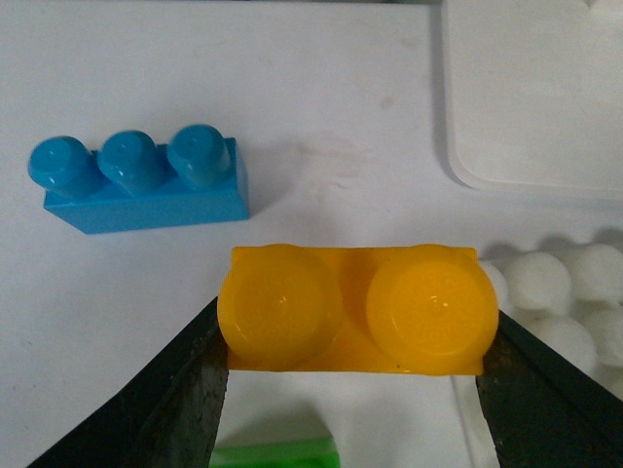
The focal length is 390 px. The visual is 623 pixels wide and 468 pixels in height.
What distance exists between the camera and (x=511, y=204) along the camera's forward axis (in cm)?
23.7

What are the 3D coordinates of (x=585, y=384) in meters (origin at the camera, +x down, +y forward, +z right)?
(0.026, 0.070, 0.050)

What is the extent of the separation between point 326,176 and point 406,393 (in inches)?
5.16

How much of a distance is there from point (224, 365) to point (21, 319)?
0.603ft

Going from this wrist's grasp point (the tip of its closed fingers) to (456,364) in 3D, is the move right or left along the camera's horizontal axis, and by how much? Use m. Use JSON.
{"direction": "right", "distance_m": 0.019}

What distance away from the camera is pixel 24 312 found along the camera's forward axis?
0.691 ft

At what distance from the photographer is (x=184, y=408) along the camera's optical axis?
69 mm

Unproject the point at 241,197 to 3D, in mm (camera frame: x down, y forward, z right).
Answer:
(-22, 202, -36)

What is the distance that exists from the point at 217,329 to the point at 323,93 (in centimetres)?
21.9

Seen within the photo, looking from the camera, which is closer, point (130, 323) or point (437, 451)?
point (437, 451)

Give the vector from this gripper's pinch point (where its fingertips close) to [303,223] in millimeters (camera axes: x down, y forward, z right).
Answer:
(-28, 128, -15)

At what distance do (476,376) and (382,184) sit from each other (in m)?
0.161

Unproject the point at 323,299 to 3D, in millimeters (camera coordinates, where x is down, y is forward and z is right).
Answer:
(12, 81, 3)

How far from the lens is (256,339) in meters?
0.078

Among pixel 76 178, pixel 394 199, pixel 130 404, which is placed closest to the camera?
pixel 130 404

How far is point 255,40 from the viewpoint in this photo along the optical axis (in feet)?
0.929

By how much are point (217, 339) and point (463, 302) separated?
5.2 cm

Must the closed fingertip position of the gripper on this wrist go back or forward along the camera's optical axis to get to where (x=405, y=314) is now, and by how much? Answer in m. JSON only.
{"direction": "back", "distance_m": 0.023}

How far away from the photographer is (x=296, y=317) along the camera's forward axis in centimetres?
7.9

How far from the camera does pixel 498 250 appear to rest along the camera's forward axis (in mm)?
225

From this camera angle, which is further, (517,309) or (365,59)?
(365,59)

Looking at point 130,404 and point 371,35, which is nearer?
point 130,404

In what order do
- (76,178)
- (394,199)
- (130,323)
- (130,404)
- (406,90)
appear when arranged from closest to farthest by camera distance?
(130,404), (76,178), (130,323), (394,199), (406,90)

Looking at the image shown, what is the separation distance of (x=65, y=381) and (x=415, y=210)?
0.699ft

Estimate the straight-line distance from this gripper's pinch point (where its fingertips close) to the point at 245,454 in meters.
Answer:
0.109

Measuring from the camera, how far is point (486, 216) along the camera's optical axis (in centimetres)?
23.4

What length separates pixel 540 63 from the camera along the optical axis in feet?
0.848
